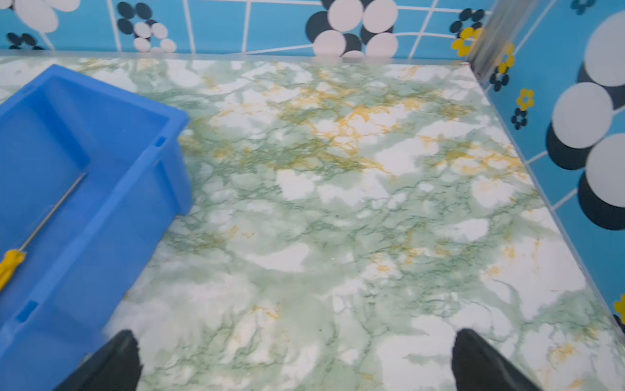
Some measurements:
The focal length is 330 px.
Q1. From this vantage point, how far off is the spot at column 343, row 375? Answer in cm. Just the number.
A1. 30.2

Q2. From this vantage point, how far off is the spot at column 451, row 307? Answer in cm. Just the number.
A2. 34.8

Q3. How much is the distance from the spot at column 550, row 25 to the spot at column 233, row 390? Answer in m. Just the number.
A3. 0.587

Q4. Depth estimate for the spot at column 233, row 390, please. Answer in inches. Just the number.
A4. 11.1

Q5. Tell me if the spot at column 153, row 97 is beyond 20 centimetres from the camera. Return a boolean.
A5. true

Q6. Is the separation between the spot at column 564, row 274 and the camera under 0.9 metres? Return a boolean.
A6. true

